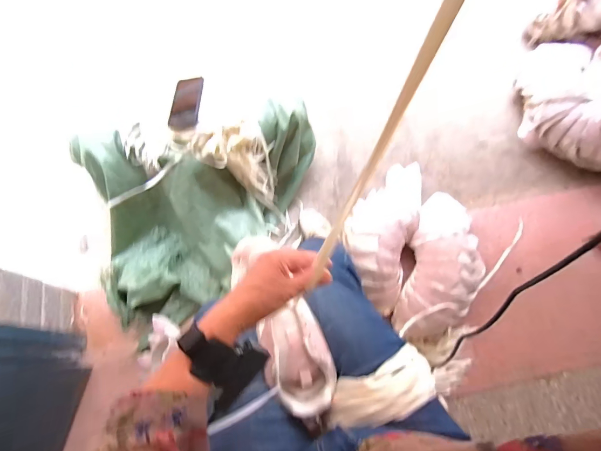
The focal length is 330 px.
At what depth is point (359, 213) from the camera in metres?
1.004

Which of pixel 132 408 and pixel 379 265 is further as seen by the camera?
pixel 379 265

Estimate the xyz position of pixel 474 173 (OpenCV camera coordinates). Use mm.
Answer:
(635, -190, 1203)

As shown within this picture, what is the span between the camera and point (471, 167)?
1.214 metres

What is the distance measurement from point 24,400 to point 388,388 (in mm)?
775

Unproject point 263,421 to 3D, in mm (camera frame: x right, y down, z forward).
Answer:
(-52, 272, 458)

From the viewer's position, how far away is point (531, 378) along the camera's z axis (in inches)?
35.33

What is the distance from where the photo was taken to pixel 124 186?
0.927m

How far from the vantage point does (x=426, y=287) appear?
2.804 ft

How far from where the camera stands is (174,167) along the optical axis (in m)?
0.903

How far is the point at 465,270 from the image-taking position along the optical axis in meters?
0.865

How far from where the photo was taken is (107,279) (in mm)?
967

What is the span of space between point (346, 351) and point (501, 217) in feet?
2.849

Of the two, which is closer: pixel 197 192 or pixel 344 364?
pixel 344 364

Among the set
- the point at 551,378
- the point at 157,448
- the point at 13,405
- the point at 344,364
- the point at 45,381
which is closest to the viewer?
the point at 157,448

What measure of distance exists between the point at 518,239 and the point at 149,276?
113.4cm

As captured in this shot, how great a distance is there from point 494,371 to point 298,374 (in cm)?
71.8

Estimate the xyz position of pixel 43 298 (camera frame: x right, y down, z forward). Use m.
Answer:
(-0.675, 0.192, 0.866)

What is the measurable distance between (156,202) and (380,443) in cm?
89.6

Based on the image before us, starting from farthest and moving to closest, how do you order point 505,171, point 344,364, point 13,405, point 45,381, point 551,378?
point 505,171, point 551,378, point 45,381, point 13,405, point 344,364

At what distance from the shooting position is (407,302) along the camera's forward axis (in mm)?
875

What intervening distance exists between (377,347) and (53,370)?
813 millimetres

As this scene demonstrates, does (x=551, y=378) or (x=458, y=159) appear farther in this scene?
(x=458, y=159)
